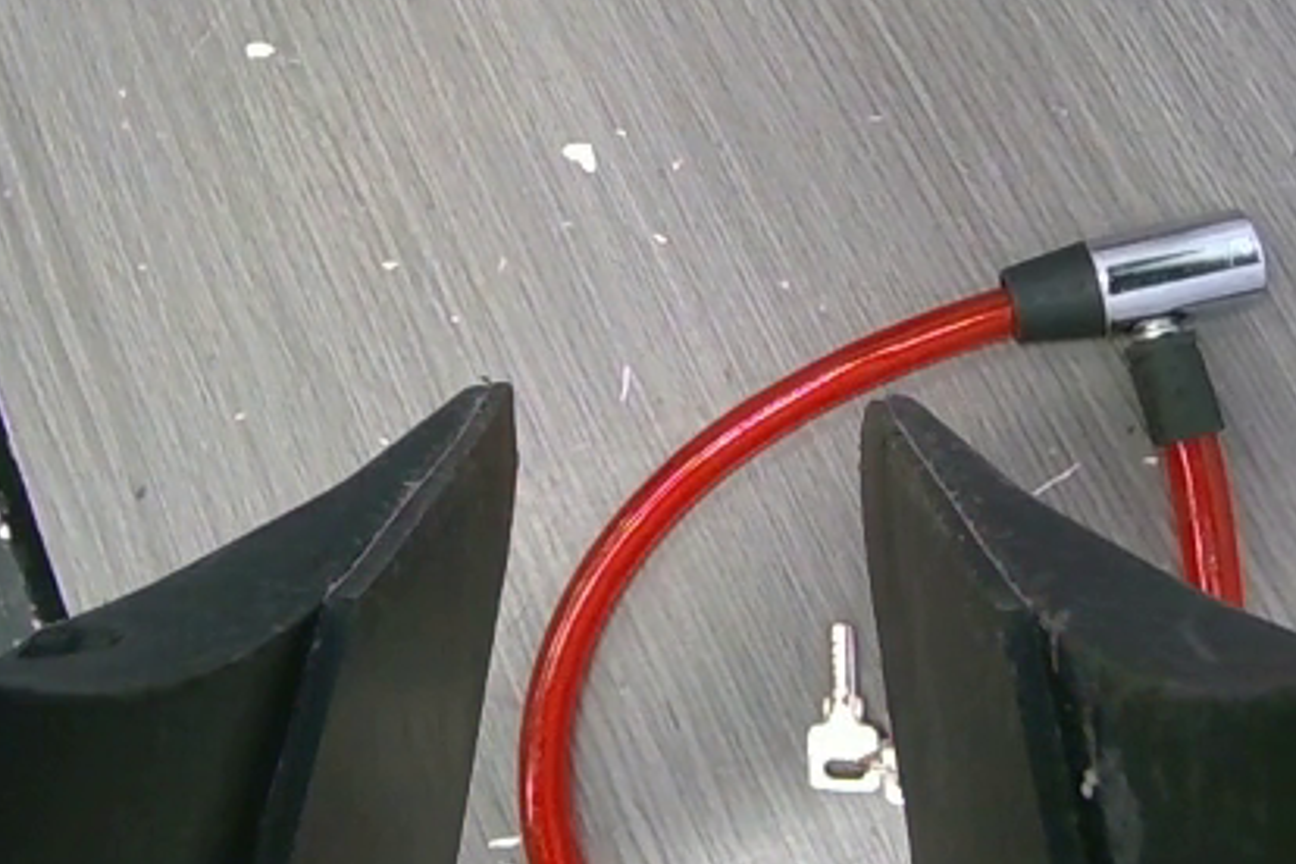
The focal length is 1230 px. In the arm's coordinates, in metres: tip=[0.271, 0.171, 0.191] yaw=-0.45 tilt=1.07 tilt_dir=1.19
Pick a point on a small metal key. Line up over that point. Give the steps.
Small metal key: at (840, 743)
Where the gripper would land: (779, 466)
Offset right in the image ≈ 0.014 m
Offset up in the image ≈ -0.069 m
Image right, in the arm's axes = (cos(yaw), sin(yaw)) = (cos(-0.45), sin(-0.45)) = (0.900, -0.435)
Image up, in the arm's axes = (-sin(yaw), cos(yaw)) = (0.435, 0.900)
Move = offset right × image right + offset up × image up = 0.014 × (0.900, -0.435) + (-0.069) × (0.435, 0.900) = (-0.017, -0.068) m
New position = tip + move = (0.271, 0.171) + (-0.017, -0.068) = (0.254, 0.103) m
Distance to move = √((-0.017)² + (-0.068)²) = 0.070 m
Already lined up (within 0.02 m)? 0.070 ≥ 0.02, so no
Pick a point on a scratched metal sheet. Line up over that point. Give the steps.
Scratched metal sheet: at (884, 20)
Where the gripper would land: (779, 466)
Offset right in the image ≈ 0.029 m
Offset up in the image ≈ 0.121 m
Image right, in the arm's axes = (cos(yaw), sin(yaw)) = (cos(-0.45), sin(-0.45)) = (0.900, -0.435)
Image up, in the arm's axes = (-sin(yaw), cos(yaw)) = (0.435, 0.900)
Move = offset right × image right + offset up × image up = 0.029 × (0.900, -0.435) + 0.121 × (0.435, 0.900) = (0.079, 0.096) m
New position = tip + move = (0.271, 0.171) + (0.079, 0.096) = (0.350, 0.267) m
Distance to move = √(0.079² + 0.096²) = 0.124 m
Already lined up (within 0.02 m)? 0.124 ≥ 0.02, so no
